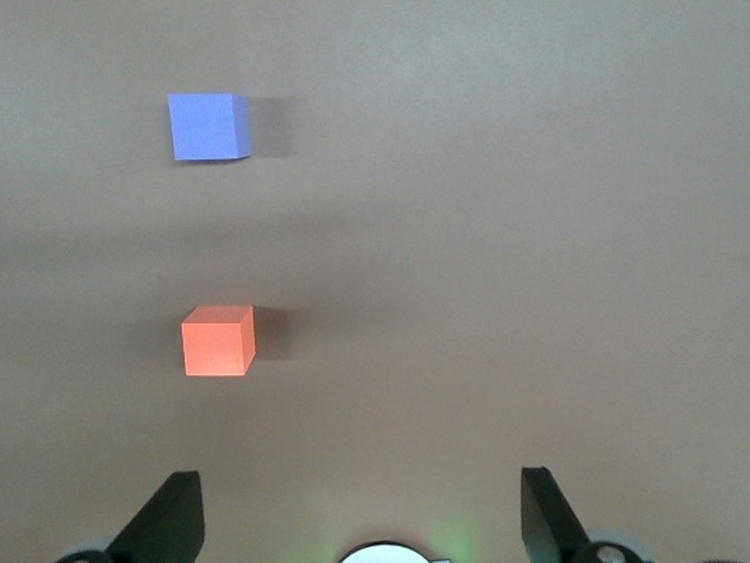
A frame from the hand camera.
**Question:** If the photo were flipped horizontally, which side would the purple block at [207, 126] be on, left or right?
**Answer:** right

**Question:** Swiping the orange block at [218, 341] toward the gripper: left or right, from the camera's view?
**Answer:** right

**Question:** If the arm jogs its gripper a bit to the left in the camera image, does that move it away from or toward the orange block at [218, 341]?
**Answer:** toward

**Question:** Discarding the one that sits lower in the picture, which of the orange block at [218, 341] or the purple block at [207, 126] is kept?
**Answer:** the purple block

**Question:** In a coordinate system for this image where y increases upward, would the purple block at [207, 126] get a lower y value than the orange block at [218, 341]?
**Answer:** no

